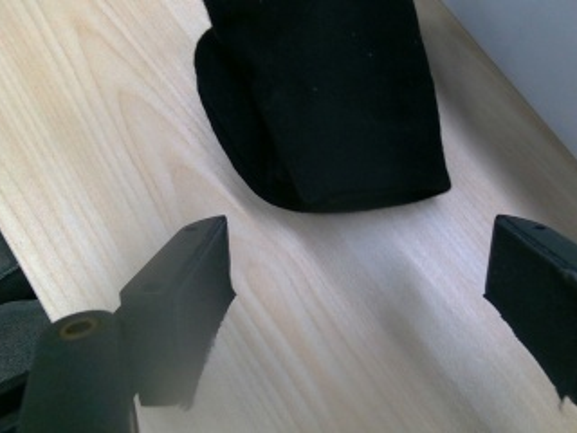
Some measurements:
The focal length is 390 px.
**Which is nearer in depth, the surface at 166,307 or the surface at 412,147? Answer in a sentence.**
Looking at the surface at 166,307 and the surface at 412,147, the camera sits closer to the surface at 166,307.

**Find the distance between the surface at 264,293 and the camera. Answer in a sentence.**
The surface at 264,293 sits 151 mm from the camera.

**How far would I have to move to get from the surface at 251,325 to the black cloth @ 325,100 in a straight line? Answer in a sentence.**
A straight line from the surface at 251,325 to the black cloth @ 325,100 would be 86 mm long.

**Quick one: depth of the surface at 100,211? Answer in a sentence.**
Relative to the camera, the surface at 100,211 sits at a depth of 166 mm.

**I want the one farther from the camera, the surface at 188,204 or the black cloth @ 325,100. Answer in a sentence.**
Of the surface at 188,204 and the black cloth @ 325,100, the camera is farther from the surface at 188,204.

